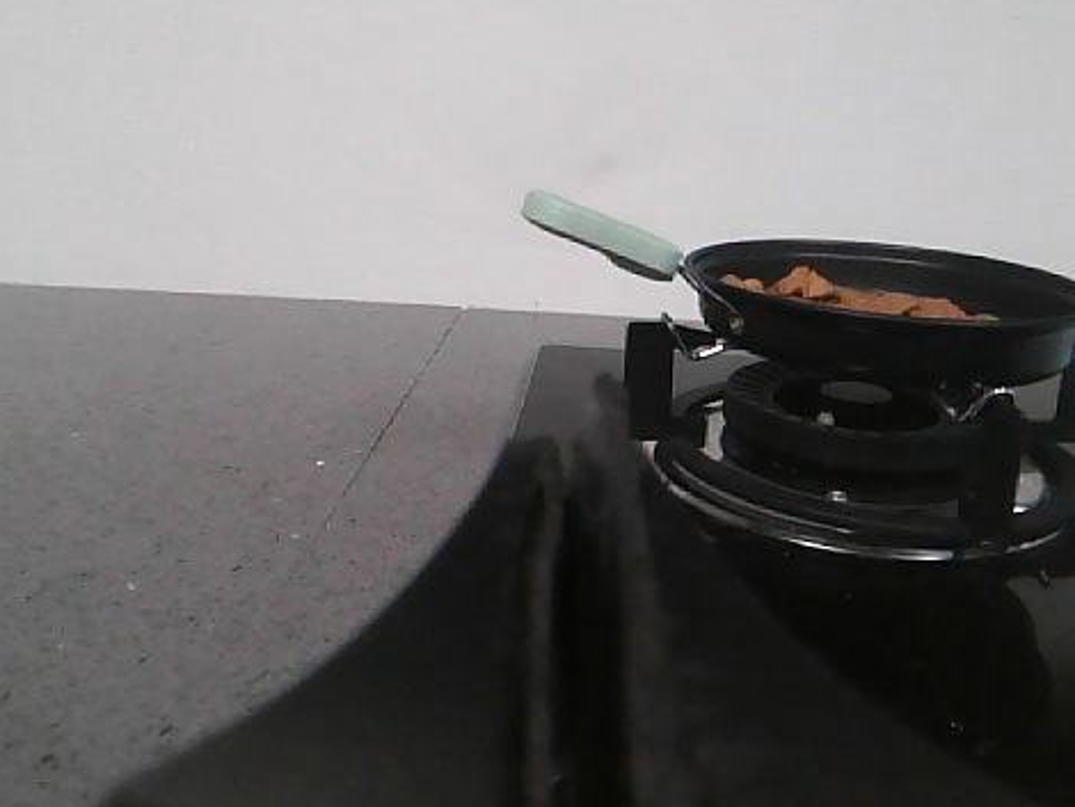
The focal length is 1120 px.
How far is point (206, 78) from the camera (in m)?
0.735
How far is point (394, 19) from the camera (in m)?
0.722
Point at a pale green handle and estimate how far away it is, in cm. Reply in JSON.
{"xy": [634, 248], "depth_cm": 40.7}
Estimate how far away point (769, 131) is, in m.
0.728
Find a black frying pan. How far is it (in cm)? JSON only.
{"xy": [1021, 348], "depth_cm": 39.5}
